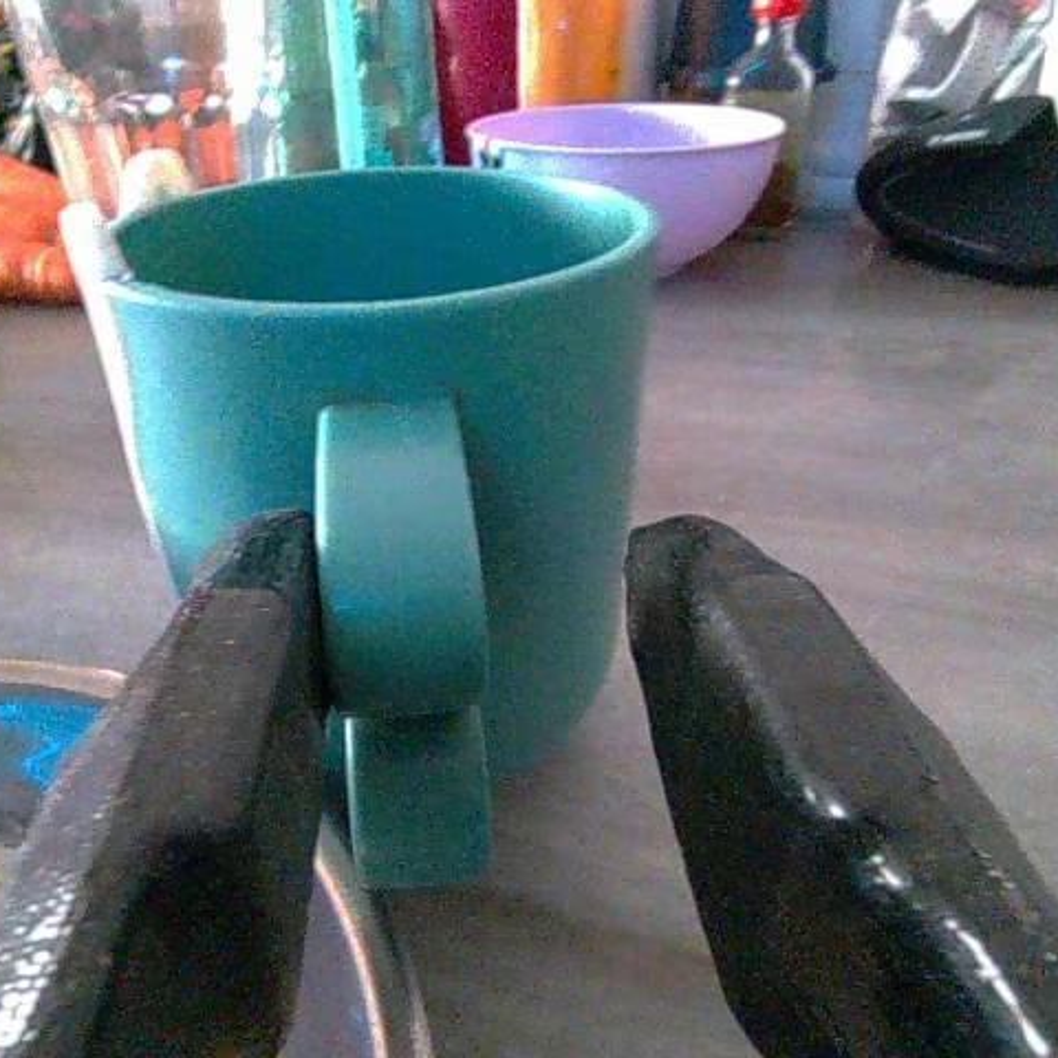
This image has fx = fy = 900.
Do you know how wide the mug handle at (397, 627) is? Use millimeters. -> 16
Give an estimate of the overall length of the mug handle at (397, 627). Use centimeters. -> 6.1
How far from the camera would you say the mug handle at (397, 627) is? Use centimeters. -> 8.7
